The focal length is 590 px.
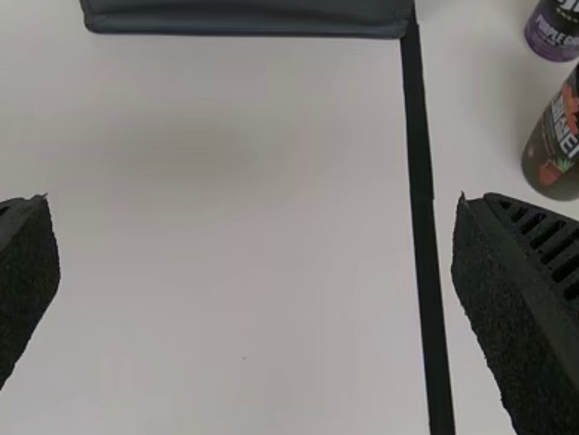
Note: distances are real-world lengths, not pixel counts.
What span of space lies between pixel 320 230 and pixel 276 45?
0.181 meters

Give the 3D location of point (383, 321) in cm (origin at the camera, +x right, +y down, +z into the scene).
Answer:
(6.9, 7.5, 43.5)

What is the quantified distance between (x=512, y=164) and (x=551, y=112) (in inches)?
2.89

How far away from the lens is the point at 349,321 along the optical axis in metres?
0.435

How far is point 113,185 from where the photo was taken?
18.56 inches

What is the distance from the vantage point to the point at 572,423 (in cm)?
7.0

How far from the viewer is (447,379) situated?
1.382 feet

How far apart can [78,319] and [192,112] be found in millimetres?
190

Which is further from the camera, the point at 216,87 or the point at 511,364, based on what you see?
the point at 216,87

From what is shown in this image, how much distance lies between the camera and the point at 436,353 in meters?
0.428

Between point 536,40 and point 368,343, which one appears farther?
point 536,40

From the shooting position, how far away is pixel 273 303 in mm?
439

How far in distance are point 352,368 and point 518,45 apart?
1.083 ft

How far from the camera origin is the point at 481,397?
41.7cm

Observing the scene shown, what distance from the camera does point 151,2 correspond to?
497mm

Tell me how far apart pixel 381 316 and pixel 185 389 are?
14.9 centimetres

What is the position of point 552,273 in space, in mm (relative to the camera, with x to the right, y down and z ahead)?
(40, 8, 89)

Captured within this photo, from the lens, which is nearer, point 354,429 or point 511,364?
point 511,364

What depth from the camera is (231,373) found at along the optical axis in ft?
1.380

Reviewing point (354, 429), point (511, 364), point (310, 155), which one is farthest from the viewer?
point (310, 155)

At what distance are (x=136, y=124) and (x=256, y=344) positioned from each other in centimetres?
21.0

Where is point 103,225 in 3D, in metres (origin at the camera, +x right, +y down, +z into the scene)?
(-0.145, 0.006, 0.459)

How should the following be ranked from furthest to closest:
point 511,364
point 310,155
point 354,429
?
point 310,155, point 354,429, point 511,364
